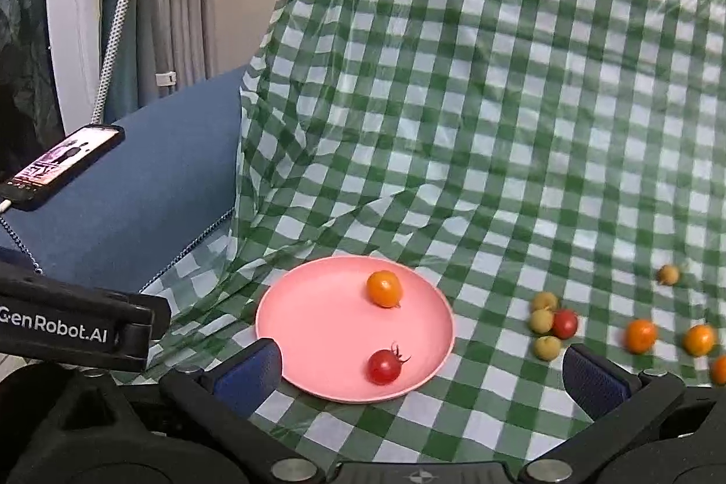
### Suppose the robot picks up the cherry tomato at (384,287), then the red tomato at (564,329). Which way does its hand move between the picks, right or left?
right

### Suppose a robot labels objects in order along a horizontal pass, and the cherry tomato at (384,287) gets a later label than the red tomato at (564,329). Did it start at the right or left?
right

